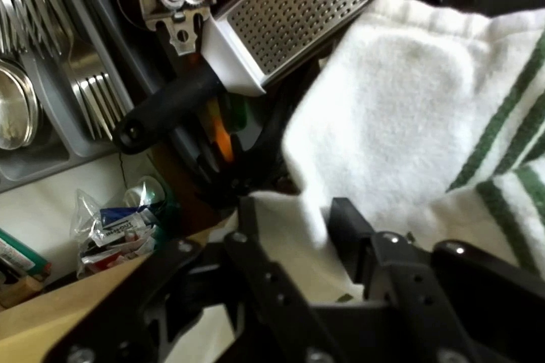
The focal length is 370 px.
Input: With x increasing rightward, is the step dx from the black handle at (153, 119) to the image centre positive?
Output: yes
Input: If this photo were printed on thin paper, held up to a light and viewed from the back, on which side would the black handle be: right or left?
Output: right
